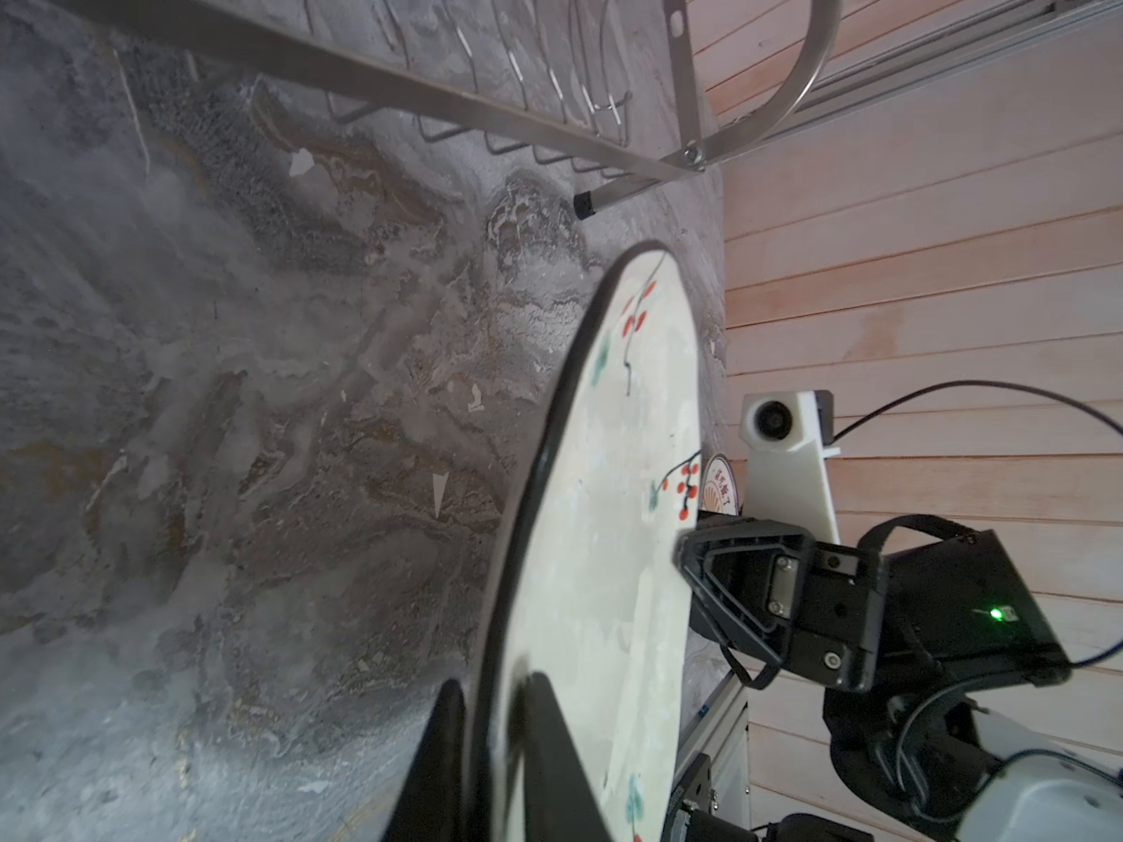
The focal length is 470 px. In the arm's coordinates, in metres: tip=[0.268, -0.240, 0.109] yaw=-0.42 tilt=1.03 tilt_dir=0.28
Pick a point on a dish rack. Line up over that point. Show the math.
Dish rack: at (512, 71)
Where the gripper would land: (270, 620)
Gap right in the image ≈ 0.118 m
Gap up in the image ≈ 0.261 m
Image right, in the arm's axes = (cos(yaw), sin(yaw)) = (cos(-0.42), sin(-0.42)) = (0.913, -0.408)
Image up, in the arm's axes = (-sin(yaw), cos(yaw)) = (0.408, 0.913)
Move = gap right × image right + gap up × image up = 0.118 × (0.913, -0.408) + 0.261 × (0.408, 0.913) = (0.214, 0.190) m
New position = tip + move = (0.268, -0.240) + (0.214, 0.190) = (0.482, -0.050) m
Length of the move = √(0.214² + 0.190²) = 0.286 m
Already lined up (within 0.02 m)? 0.286 ≥ 0.02, so no
